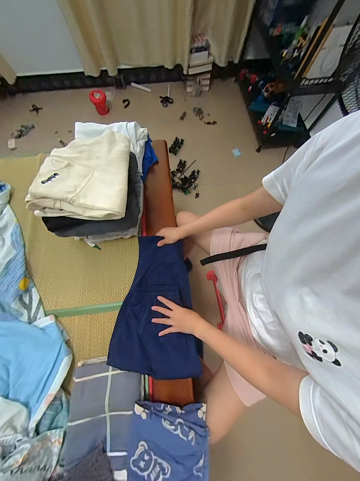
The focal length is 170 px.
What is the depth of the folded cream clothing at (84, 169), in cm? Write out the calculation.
Edge pixels: (25, 198), (127, 198)
True size: about 29.4 cm
Apparent size = 127 - 25 = 102 px
Distance = focal length * true size / apparent size = 170 * 29.4 / 102 = 49.0 cm
